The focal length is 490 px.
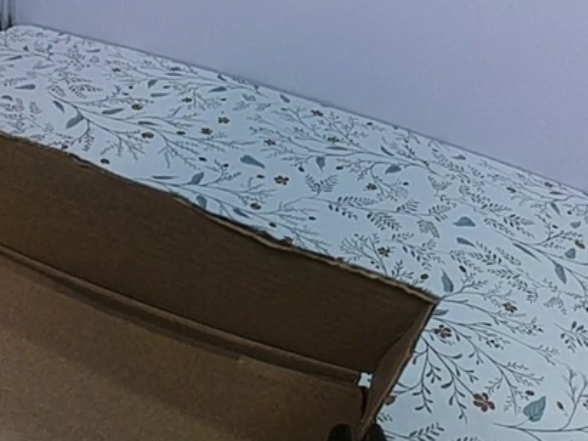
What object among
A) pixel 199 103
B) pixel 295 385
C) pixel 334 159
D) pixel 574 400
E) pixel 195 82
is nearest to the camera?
pixel 295 385

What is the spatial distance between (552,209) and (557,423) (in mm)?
362

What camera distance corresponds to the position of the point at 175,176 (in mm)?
508

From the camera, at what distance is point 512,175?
0.671m

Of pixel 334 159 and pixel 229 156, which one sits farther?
pixel 334 159

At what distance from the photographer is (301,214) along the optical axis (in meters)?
0.501

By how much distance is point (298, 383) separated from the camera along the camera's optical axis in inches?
4.30

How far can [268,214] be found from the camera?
490 millimetres

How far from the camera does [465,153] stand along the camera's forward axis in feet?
2.264

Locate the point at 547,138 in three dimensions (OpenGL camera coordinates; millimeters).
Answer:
(379, 121, -656)

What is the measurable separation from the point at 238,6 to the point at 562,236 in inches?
22.19

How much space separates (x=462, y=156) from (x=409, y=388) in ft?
1.412

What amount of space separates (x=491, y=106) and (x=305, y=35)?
0.961 feet

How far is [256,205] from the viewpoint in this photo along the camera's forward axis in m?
0.497

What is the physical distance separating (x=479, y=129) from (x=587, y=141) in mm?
172

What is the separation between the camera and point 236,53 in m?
0.722

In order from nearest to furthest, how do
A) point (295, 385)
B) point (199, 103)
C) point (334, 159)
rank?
point (295, 385)
point (334, 159)
point (199, 103)

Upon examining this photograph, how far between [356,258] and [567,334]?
0.227 metres

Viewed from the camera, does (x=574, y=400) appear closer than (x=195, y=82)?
Yes

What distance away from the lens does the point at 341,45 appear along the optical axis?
0.671 meters

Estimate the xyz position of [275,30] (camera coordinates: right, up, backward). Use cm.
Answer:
(-3.1, 27.9, -68.6)

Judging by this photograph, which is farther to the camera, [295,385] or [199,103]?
[199,103]

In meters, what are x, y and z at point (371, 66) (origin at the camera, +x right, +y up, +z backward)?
(0.110, 0.223, -0.677)
